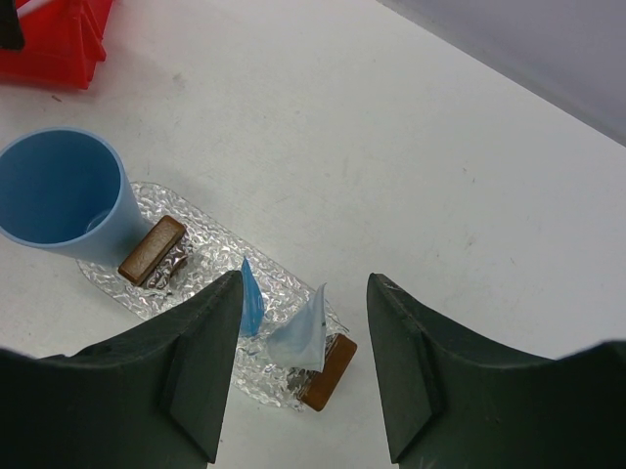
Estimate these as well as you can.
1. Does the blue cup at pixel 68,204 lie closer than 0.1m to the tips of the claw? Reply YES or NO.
NO
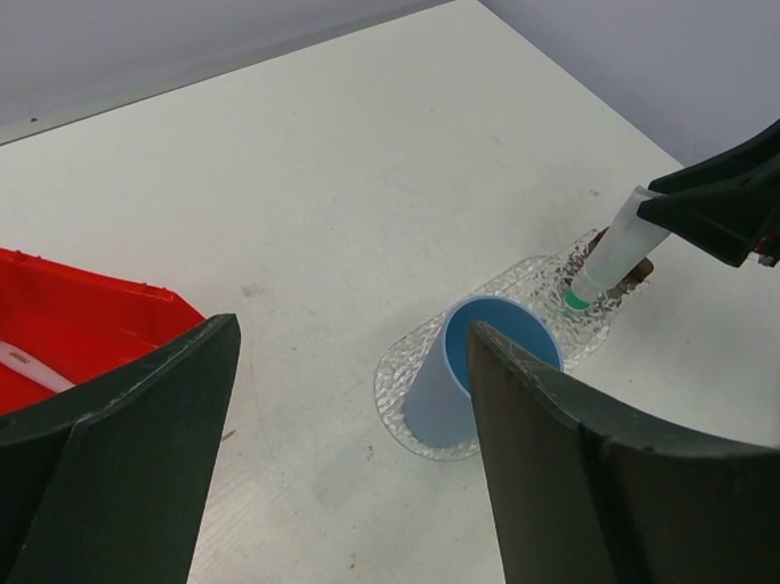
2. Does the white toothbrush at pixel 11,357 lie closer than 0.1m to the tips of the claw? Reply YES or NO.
NO
